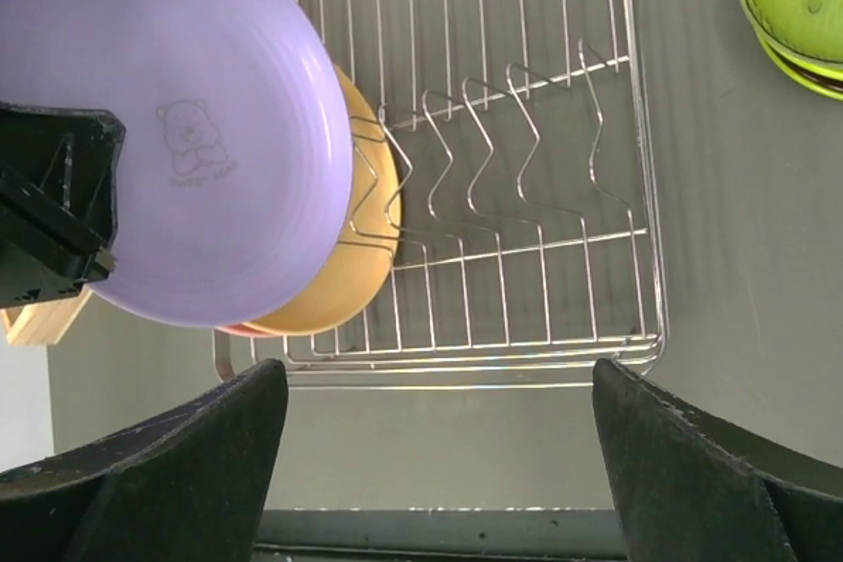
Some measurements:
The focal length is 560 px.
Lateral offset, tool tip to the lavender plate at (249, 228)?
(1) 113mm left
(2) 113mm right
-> 1
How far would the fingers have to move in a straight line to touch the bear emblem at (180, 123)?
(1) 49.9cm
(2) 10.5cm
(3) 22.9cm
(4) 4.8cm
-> 3
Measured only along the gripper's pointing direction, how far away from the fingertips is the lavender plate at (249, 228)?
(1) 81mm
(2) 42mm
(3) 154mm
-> 3
